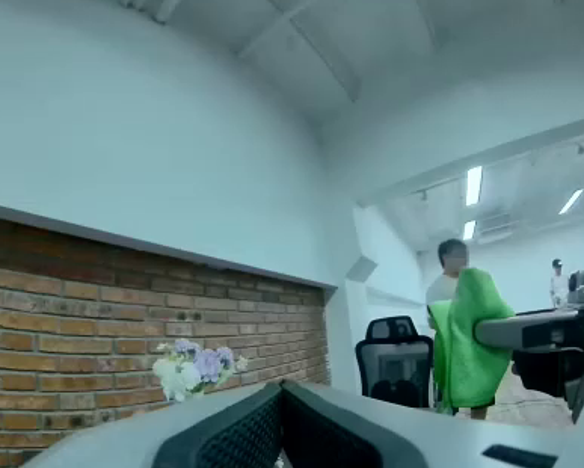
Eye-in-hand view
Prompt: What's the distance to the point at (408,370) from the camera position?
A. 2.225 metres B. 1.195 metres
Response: B. 1.195 metres

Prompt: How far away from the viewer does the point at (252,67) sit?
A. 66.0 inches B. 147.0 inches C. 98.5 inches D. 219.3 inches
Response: A. 66.0 inches

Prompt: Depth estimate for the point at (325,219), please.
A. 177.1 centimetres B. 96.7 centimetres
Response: A. 177.1 centimetres

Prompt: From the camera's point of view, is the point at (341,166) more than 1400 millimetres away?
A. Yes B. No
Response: A. Yes

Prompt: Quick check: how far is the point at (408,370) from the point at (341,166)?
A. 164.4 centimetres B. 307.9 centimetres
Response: A. 164.4 centimetres

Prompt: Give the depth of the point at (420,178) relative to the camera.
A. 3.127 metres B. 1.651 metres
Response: B. 1.651 metres

